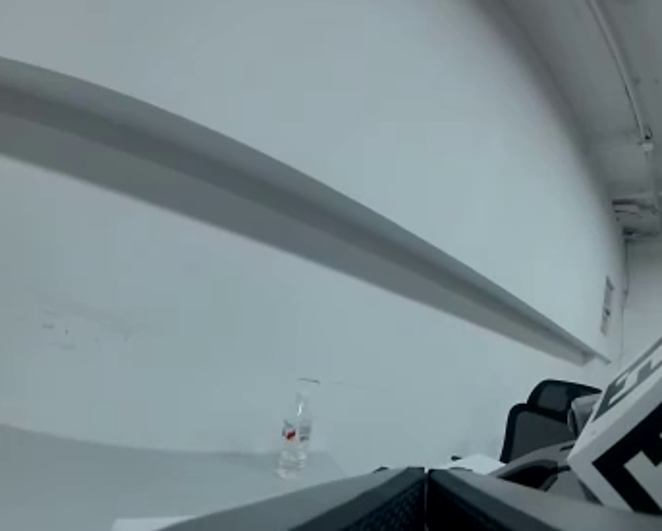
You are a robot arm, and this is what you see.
measured depth of the point at (346, 389) = 34.9 in
measured depth of the point at (458, 429) = 42.7 in
measured depth of the point at (344, 195) = 31.0 in
